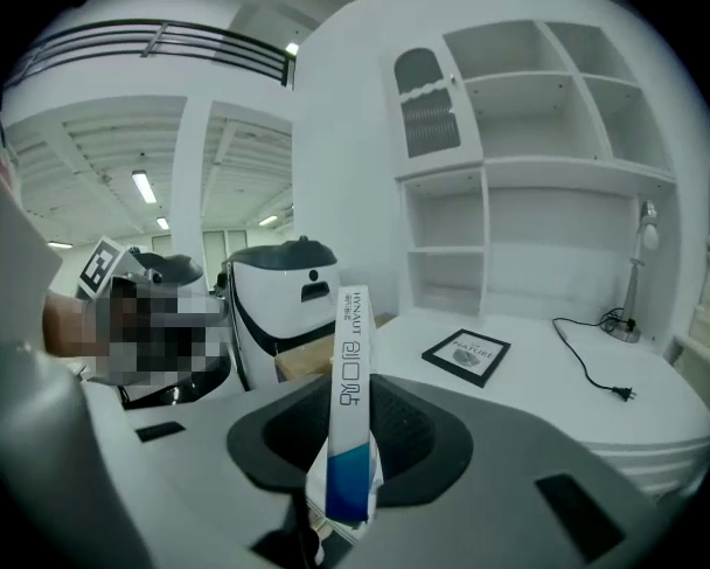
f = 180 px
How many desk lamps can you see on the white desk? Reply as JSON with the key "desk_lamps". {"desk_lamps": 1}
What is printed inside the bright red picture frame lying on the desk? The frame is black; it says "NATURE".
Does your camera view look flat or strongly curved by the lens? Strongly curved, like a fisheye.
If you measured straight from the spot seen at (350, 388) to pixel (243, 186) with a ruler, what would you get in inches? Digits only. 165.9
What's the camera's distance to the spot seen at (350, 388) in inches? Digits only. 3.8
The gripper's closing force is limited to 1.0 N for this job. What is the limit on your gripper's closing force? My gripper's closing force is limited to 1.0 N.
